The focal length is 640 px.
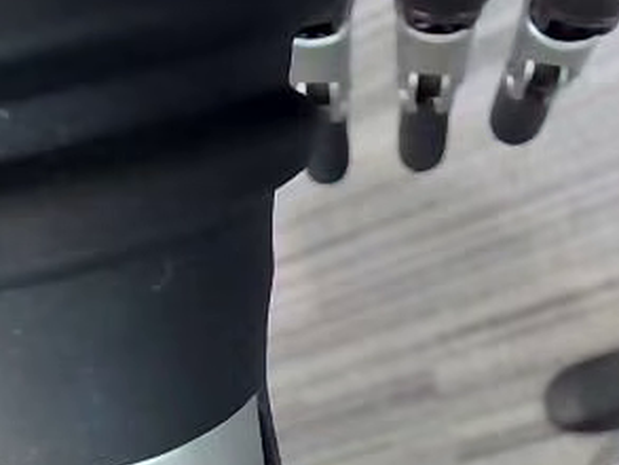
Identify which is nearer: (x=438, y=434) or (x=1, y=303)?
(x=1, y=303)

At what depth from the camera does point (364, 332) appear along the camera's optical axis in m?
0.65

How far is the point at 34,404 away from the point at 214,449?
20 millimetres

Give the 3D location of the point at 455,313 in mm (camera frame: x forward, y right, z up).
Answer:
(614, 143, -80)

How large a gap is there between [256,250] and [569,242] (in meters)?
0.57

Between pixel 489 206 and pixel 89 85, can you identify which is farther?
pixel 489 206

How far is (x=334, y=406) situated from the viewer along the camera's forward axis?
64.3cm

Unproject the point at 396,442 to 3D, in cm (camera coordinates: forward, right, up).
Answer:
(60.8, 8.5, -20.7)

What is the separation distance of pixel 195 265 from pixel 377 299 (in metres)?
0.60

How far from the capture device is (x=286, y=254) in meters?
0.71

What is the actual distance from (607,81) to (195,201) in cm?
64.0

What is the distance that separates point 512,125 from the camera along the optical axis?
7.43 inches

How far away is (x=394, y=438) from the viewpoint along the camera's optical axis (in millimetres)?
610

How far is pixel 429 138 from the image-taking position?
7.66 inches

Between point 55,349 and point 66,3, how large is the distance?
3.1 centimetres

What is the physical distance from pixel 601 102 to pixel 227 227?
625 millimetres

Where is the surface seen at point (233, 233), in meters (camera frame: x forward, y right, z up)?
(0.064, -0.008, 0.000)

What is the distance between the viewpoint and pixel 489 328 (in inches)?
23.50

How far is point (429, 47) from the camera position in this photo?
0.452 ft

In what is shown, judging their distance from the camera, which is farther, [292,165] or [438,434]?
[438,434]

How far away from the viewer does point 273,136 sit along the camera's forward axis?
6.1 centimetres
